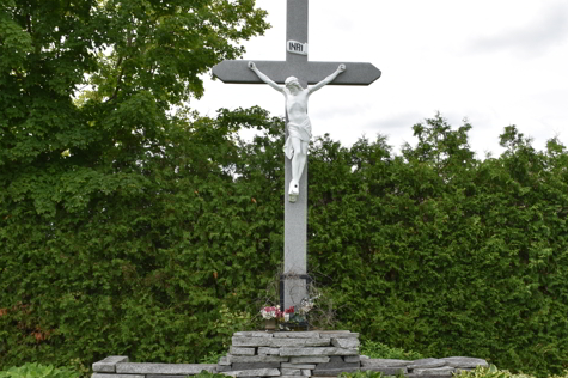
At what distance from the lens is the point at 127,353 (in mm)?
6078

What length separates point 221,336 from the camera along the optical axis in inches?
233

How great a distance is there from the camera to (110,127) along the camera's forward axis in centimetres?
643

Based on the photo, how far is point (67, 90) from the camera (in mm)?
6523

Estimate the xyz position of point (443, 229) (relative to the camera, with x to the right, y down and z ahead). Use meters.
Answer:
(2.03, 0.51, 6.09)

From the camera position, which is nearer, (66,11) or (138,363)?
(138,363)

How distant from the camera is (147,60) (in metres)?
7.10

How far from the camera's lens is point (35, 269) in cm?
617

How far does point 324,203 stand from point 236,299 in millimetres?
1679

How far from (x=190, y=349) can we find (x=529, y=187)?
4.77 meters

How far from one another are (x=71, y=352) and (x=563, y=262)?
6287 mm

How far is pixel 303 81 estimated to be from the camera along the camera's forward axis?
5.81 m

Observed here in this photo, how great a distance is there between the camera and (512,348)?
5.86 m

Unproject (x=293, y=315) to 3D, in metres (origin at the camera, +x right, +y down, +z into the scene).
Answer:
(0.10, 1.34, 5.11)

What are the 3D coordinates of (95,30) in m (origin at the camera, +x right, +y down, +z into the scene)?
(-2.53, -2.12, 6.69)

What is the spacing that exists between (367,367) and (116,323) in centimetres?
314

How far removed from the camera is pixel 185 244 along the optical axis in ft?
20.2

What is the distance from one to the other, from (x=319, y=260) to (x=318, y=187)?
0.94m

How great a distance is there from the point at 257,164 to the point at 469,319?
3345 mm
